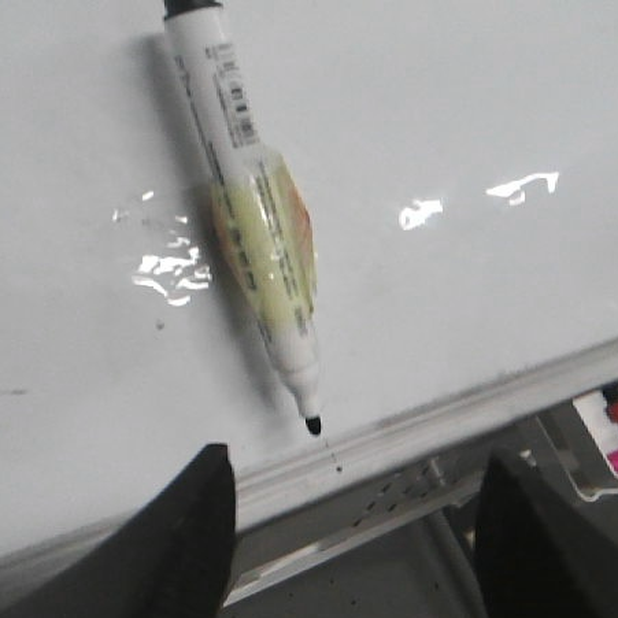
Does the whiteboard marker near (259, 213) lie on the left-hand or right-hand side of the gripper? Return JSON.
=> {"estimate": "left"}
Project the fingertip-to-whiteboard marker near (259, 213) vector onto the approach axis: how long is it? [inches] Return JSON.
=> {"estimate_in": 3.5}
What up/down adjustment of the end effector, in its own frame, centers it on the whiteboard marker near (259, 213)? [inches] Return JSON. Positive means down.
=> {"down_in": -1.1}
